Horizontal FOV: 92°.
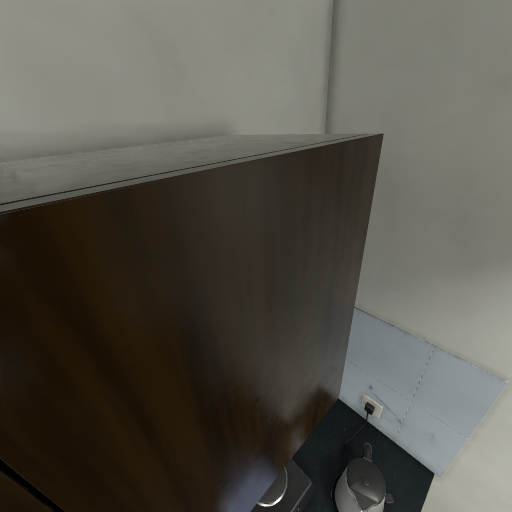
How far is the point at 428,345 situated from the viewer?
0.78m

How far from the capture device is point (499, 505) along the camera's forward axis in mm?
816

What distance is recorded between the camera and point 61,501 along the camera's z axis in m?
0.18

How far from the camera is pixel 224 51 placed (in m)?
0.48

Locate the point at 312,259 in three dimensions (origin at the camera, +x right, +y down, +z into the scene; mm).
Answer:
(71, 4, 308)

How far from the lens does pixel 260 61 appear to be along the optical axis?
54.4 centimetres

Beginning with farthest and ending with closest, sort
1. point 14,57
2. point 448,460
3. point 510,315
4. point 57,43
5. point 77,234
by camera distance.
point 448,460 > point 510,315 > point 57,43 > point 14,57 > point 77,234

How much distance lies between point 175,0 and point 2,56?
27.0 cm

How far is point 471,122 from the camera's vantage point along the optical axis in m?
0.53

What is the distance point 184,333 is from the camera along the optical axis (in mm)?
204

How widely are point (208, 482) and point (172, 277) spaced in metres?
0.30

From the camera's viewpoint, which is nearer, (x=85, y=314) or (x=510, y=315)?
(x=85, y=314)

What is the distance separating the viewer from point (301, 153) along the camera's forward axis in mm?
231

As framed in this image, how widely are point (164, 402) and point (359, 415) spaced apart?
4.179ft

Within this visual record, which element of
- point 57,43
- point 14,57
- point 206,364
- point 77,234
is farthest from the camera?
point 57,43

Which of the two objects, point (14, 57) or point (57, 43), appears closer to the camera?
point (14, 57)

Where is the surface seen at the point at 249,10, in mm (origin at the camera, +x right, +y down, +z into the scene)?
(-13, -492, 491)

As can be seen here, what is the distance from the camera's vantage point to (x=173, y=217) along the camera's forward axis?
0.17 metres

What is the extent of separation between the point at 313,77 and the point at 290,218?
62.2cm

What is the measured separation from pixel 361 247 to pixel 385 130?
0.44 m

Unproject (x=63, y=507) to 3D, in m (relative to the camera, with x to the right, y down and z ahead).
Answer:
(-0.141, 0.184, 0.179)

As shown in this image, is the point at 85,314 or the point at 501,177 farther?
the point at 501,177

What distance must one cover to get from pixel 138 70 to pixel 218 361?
0.46 metres
